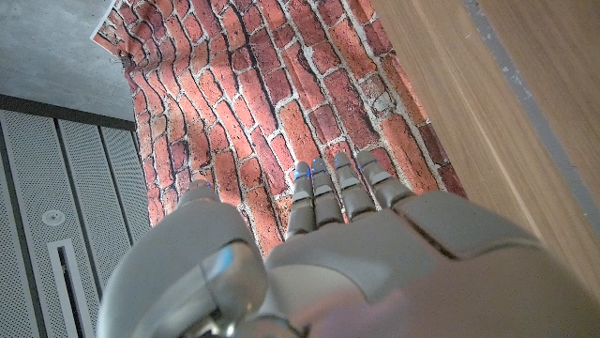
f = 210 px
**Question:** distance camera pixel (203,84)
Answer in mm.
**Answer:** 653 mm

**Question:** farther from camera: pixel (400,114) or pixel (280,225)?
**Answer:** pixel (280,225)

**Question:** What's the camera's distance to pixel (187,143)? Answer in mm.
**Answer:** 684 mm

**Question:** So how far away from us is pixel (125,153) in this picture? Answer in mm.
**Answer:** 1390 mm

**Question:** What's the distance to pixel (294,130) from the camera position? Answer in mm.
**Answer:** 525 mm

